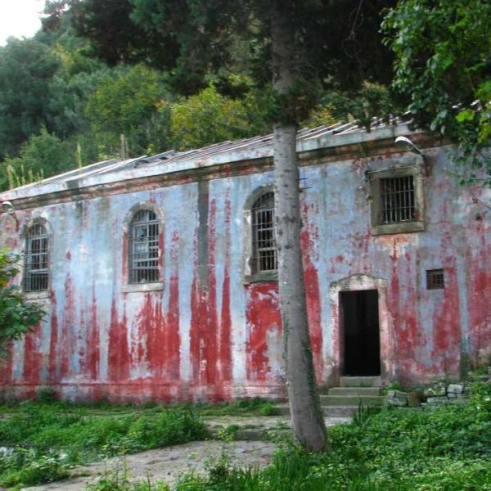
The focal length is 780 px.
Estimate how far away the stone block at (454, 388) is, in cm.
1264.8
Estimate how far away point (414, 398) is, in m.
12.891
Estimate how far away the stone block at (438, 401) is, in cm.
1271.5
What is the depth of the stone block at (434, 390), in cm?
1281.2
